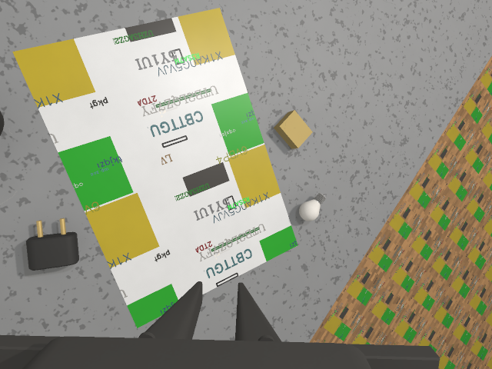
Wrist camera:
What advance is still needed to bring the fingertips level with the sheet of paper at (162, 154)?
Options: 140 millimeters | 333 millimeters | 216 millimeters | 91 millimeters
216 millimeters
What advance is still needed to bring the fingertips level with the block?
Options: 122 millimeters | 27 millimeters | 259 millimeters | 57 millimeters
259 millimeters
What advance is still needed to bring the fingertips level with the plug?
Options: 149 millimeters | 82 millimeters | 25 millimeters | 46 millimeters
149 millimeters
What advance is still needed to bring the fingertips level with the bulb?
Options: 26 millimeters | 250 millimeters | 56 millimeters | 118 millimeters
250 millimeters
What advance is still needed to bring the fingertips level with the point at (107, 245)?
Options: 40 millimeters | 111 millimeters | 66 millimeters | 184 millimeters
184 millimeters
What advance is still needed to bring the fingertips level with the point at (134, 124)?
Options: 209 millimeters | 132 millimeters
209 millimeters
